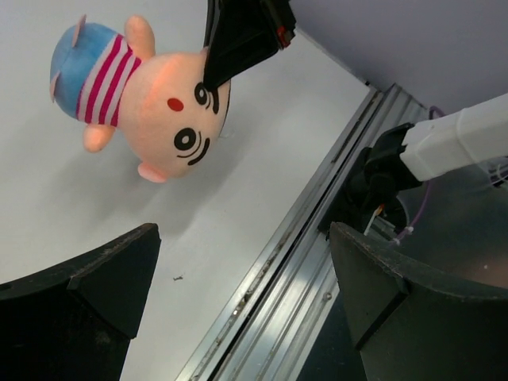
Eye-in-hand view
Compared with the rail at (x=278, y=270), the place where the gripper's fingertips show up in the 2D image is higher.
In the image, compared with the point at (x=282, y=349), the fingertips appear higher.
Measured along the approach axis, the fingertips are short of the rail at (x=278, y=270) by 11.6 centimeters.
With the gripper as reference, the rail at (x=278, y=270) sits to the right.
